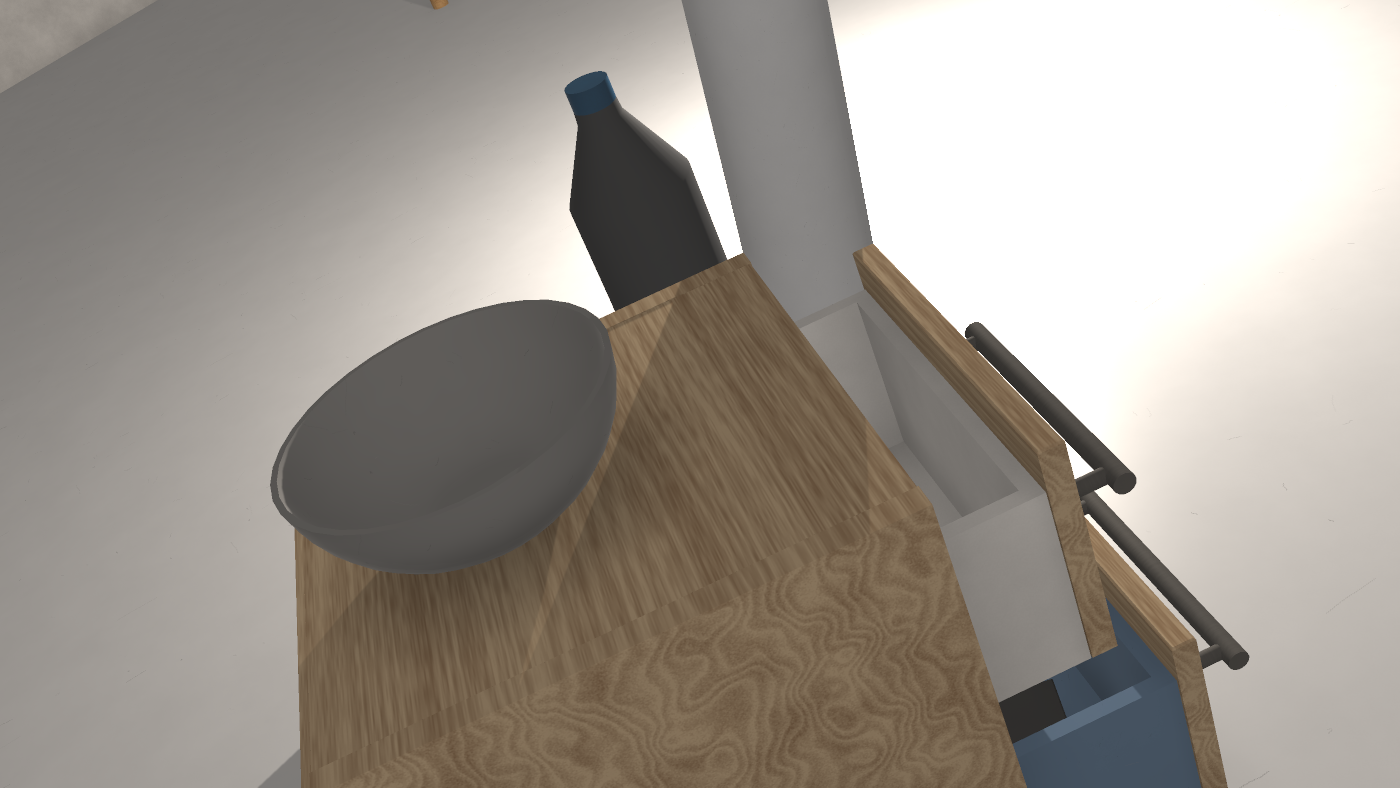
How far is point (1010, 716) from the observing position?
72.3 centimetres

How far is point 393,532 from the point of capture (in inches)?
20.47

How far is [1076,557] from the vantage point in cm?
57.1

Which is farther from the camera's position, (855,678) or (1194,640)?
(1194,640)

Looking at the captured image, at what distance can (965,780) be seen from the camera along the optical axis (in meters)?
0.59

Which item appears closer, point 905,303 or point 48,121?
point 905,303

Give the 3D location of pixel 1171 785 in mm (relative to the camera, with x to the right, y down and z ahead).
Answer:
(222, 184, 659)

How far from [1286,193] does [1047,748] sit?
641mm

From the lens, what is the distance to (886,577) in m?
0.52

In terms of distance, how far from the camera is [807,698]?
0.54 meters

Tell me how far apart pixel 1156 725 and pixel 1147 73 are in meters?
0.86

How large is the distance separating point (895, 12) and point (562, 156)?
0.43 m

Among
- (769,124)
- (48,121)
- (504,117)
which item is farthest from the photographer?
(48,121)

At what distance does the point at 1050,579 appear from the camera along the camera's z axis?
1.889 ft

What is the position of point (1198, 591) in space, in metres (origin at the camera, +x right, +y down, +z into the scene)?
(0.287, 0.114, 0.806)

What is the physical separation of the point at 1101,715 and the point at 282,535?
78.7 centimetres

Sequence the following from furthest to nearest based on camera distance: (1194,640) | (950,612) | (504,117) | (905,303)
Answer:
1. (504,117)
2. (905,303)
3. (1194,640)
4. (950,612)

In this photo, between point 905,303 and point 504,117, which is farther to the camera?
point 504,117

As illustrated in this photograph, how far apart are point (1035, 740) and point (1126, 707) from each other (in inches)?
1.70

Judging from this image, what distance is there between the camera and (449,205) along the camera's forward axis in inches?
65.70

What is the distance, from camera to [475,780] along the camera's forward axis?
51.7cm

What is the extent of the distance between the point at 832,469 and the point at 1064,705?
28.5 centimetres

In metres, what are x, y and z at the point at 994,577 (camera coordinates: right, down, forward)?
(0.119, 0.074, 0.567)
